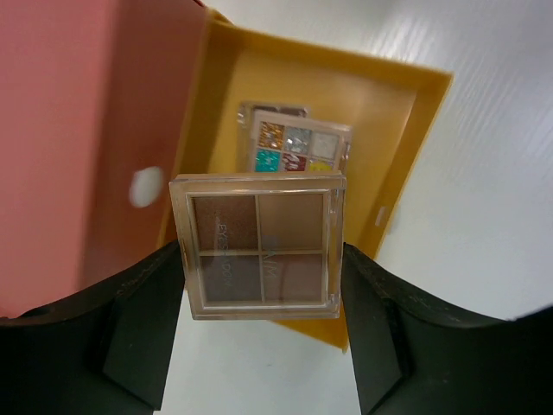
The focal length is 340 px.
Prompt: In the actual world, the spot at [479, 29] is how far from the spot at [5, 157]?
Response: 0.271 metres

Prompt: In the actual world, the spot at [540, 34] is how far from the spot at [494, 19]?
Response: 0.028 metres

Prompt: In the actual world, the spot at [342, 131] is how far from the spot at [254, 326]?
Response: 0.193 metres

